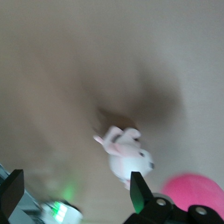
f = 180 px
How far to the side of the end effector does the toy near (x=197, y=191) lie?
Should be 6.5 inches right.
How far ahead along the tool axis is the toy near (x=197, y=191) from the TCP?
3.4 inches from the fingertips.
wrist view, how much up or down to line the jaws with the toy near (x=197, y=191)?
It's 2.2 inches down.
